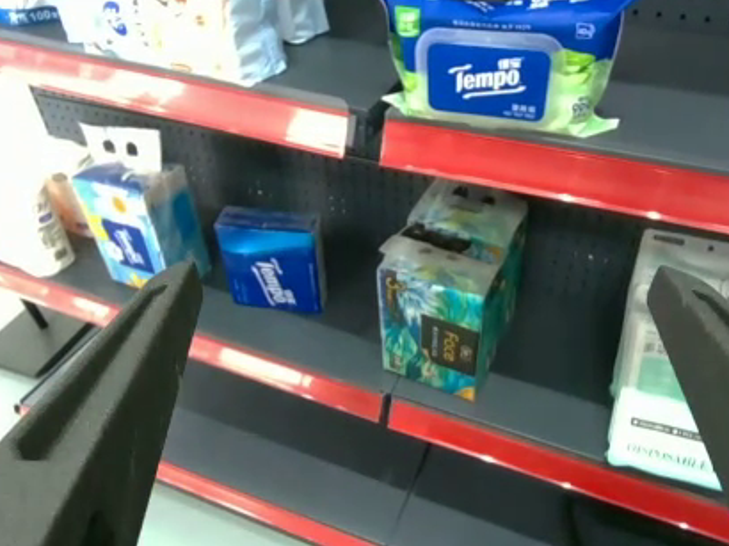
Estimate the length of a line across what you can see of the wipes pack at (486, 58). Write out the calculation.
Actual size: about 16.7 cm
Edge pixels: (393, 56), (612, 63)
Size in pixels = sqrt((612 - 393)^2 + (63 - 56)^2) = 219 px
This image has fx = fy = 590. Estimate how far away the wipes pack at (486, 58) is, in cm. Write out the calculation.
Depth = focal length * actual size / size in pixels = 590 * 16.7 / 219 = 45.0 cm
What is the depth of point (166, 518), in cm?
112.7
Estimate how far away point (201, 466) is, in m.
1.089
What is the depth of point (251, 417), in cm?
116.7
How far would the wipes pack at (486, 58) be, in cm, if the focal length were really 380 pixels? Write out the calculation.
Depth = focal length * actual size / size in pixels = 380 * 16.7 / 219 = 29.0 cm
